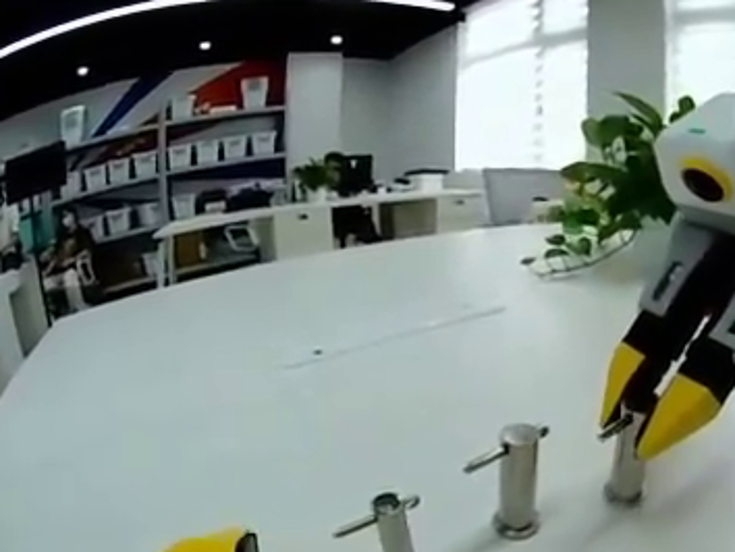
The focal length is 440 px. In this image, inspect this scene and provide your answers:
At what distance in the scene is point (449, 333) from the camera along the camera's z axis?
1.616ft

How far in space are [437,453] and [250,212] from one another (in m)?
3.151

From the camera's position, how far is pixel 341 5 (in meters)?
4.520

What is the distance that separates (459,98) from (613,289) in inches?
164.76

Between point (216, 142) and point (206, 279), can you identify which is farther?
point (216, 142)

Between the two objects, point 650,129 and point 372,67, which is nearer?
point 650,129

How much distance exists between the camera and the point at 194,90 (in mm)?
4915

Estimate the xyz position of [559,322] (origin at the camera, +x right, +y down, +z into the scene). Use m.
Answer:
(0.231, 0.054, 0.492)

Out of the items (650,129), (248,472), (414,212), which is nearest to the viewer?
(248,472)

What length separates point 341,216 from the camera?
4.049 meters

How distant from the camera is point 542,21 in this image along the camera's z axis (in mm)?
3108

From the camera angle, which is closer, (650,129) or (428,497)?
(428,497)

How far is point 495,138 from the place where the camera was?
151.69 inches

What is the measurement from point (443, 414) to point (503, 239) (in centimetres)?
82.8

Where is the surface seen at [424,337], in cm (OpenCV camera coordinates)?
(6.4, 6.9, 48.9)

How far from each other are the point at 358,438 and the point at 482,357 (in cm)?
17.0

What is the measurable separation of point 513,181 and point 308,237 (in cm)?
162.7

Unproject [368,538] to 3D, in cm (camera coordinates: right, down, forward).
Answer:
(-0.7, 14.2, 21.2)

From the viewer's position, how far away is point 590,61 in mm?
2584

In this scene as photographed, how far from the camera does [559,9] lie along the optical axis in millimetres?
2911

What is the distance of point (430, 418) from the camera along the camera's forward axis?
0.325 meters

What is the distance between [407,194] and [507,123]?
118.6 cm

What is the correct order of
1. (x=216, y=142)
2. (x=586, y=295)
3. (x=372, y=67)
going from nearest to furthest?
(x=586, y=295), (x=216, y=142), (x=372, y=67)
